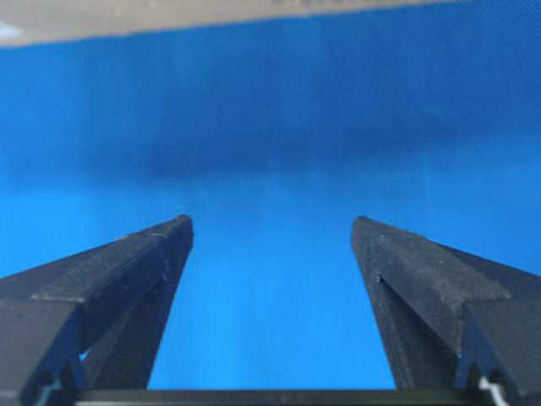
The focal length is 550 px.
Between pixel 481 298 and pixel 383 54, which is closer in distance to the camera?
pixel 481 298

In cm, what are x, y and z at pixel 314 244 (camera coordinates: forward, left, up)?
(22.0, -1.9, -1.4)

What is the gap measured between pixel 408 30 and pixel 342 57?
0.03 metres

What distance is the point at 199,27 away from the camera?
210mm

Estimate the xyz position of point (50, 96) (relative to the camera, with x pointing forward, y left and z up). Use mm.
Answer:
(212, 84, 44)

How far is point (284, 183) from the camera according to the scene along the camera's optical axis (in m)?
0.22

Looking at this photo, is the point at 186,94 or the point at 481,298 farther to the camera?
the point at 186,94

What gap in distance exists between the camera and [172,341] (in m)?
0.22

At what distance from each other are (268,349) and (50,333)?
15.4 centimetres

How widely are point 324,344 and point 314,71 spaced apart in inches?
4.30

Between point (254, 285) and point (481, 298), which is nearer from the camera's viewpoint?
point (481, 298)

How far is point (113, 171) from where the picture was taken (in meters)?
0.21

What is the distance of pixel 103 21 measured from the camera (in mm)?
204

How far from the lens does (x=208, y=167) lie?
215 millimetres

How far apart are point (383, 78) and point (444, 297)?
13.6 centimetres

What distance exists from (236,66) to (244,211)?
0.185 feet

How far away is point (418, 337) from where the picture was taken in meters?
0.12

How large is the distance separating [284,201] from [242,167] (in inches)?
0.85

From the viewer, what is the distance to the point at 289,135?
21.4 cm

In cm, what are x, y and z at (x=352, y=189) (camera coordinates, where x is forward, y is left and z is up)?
(21.7, -3.4, 0.9)

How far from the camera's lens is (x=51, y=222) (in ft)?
0.71
